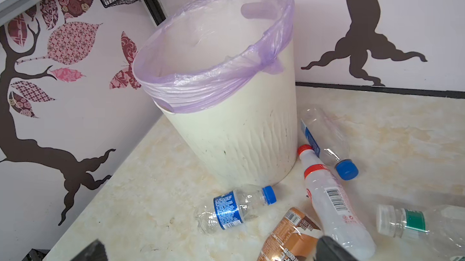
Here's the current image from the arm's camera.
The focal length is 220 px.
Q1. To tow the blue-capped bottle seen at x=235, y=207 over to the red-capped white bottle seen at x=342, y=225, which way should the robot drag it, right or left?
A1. Right.

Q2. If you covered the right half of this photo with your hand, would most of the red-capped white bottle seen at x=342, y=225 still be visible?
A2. No.

